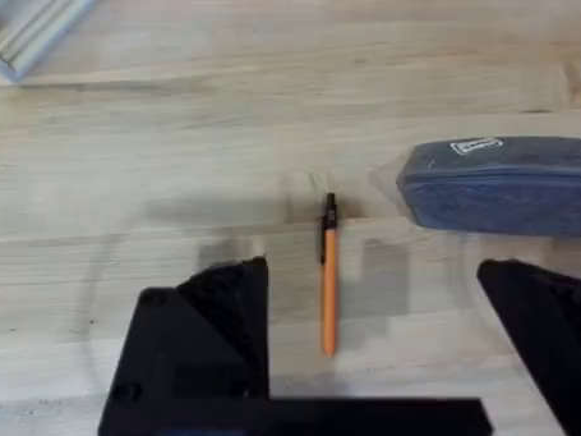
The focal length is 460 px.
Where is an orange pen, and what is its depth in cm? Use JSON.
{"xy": [330, 288], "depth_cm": 41.6}
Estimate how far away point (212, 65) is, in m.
0.423
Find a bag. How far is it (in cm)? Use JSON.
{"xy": [540, 188], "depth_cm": 35.0}
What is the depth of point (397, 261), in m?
0.430
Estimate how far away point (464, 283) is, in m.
0.434
